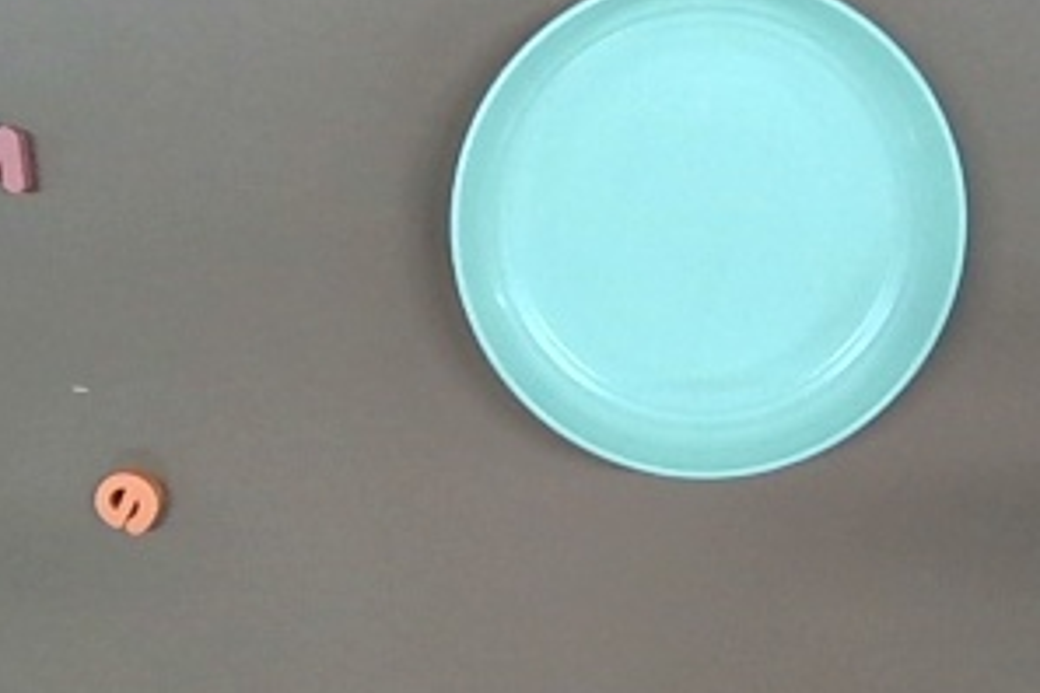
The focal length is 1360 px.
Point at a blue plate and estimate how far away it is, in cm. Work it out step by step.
Location: (705, 187)
Endpoints: (453, 224), (964, 224)
Size in the image = 964 - 453 = 511 px
Actual size ≈ 19.7 cm
Depth = focal length × actual size / size in the image = 1360 × 19.7 / 511 = 52.4 cm
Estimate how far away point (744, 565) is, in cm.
58.1
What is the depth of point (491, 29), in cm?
52.6
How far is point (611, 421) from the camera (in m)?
0.550
